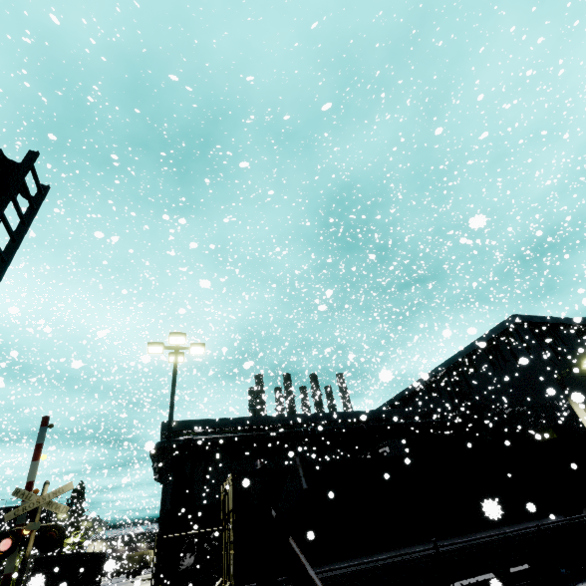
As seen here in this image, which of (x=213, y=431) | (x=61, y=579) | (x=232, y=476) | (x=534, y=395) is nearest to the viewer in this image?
(x=232, y=476)

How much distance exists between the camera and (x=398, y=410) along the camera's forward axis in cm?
3161

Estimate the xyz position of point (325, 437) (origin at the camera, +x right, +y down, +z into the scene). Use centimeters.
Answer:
(273, 1225, 2738)

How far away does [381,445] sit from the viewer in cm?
2262

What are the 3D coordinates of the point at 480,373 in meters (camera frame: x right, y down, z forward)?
(19.77, 8.46, 33.93)

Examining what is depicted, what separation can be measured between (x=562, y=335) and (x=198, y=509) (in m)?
36.3

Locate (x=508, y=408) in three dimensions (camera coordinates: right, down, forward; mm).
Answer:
(20613, 11016, 30876)

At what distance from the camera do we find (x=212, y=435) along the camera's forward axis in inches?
985

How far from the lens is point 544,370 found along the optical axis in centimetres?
2758

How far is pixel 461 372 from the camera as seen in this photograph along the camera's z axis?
118ft

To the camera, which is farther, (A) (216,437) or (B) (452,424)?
(B) (452,424)

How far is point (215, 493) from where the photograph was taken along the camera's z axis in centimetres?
2393

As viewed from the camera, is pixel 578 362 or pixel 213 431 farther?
pixel 578 362

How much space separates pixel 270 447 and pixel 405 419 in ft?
45.9

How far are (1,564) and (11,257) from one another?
236 feet

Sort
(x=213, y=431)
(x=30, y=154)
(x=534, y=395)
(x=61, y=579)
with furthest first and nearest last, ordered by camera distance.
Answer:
(x=534, y=395) → (x=213, y=431) → (x=61, y=579) → (x=30, y=154)

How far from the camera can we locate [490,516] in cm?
253

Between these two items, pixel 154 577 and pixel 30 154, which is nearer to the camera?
pixel 30 154

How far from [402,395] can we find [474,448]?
33725 mm

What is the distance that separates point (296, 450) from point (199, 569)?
9719 mm

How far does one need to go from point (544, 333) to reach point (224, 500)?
33770mm

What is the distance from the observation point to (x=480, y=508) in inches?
428

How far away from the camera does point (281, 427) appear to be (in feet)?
92.7
